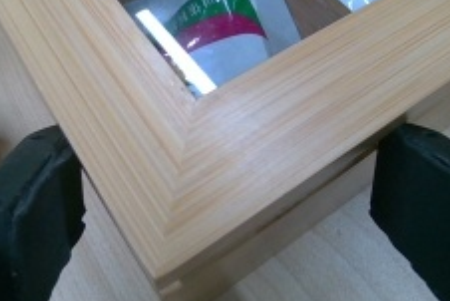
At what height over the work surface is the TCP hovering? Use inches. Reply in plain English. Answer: The fingertips are 2.6 inches off the work surface.
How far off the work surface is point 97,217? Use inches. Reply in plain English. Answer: Relative to the work surface, the height of point 97,217 is 0.0 inches.
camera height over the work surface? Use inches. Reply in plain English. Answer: The lens's height over the work surface is 6.6 inches.
